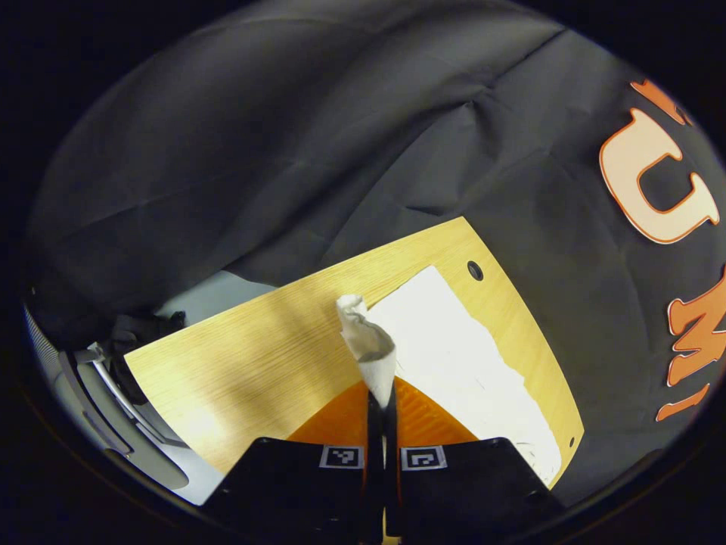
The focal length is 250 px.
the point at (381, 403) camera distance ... 10.2 centimeters
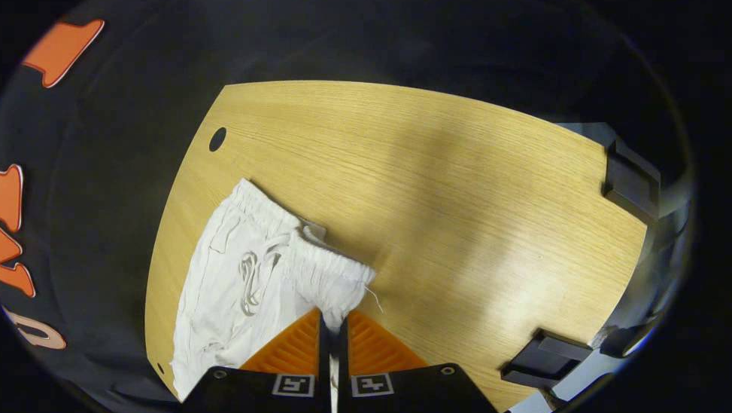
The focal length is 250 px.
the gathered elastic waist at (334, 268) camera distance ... 14.7 centimeters
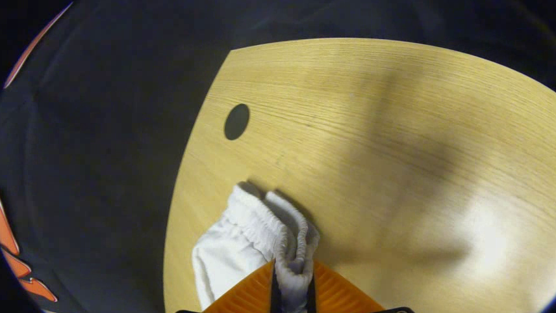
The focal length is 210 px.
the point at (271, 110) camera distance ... 25.8 centimeters
